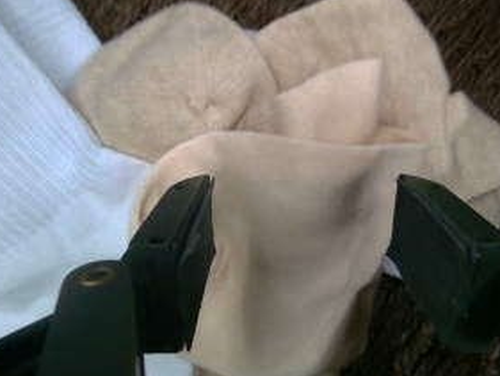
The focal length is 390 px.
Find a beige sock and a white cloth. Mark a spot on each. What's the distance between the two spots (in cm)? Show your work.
Beige sock: at (168, 84), depth: about 12.2 cm
White cloth: at (29, 189), depth: about 12.2 cm
Difference across the image: about 5.6 cm
Depth difference = 12.2 - 12.2 = 0.0 cm
Total distance = sqrt(difference across the image^2 + depth difference^2) = sqrt(5.6^2 + 0.0^2) = 5.6 cm
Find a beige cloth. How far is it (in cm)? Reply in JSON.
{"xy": [365, 122], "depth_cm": 10.8}
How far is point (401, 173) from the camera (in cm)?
10.0
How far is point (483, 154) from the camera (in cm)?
14.3
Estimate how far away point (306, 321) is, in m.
0.105
